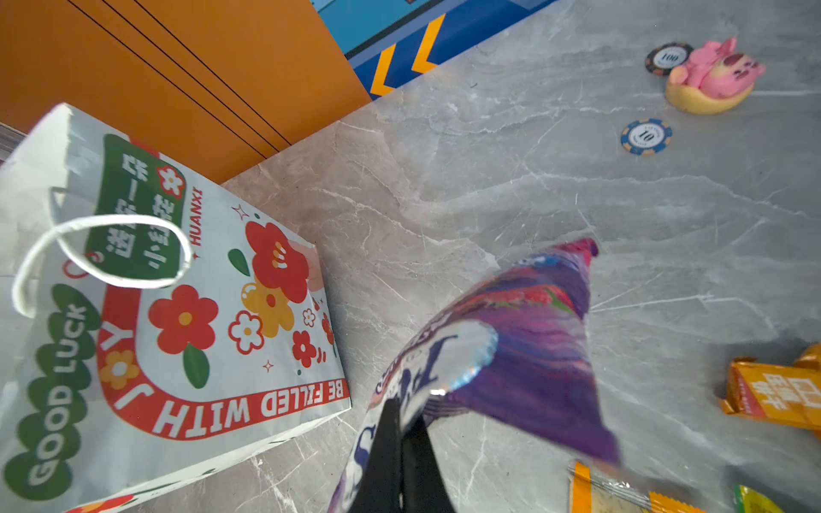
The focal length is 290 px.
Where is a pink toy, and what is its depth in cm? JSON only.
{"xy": [719, 72], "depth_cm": 25.3}
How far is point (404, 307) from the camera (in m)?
0.35
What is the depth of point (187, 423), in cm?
17.7
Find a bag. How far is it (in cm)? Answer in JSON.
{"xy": [163, 381], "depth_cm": 17.5}
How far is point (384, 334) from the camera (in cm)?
34.8
